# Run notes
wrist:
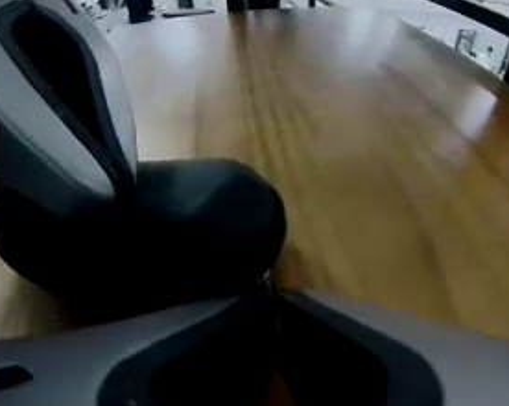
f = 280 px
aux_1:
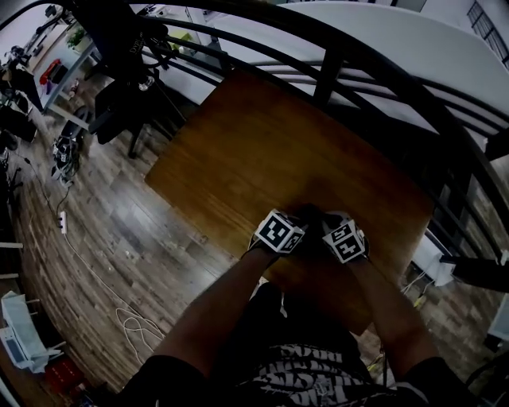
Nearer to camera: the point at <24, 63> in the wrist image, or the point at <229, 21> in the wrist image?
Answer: The point at <24, 63> in the wrist image.
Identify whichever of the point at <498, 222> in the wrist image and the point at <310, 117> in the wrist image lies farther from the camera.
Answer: The point at <310, 117> in the wrist image.
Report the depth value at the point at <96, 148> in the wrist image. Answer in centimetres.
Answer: 9.1 cm.
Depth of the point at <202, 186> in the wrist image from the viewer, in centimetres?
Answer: 10.4 cm.
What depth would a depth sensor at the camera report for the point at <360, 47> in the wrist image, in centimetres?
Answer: 32.8 cm.
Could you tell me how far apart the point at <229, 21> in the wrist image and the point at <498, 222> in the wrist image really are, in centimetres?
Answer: 52.8 cm.
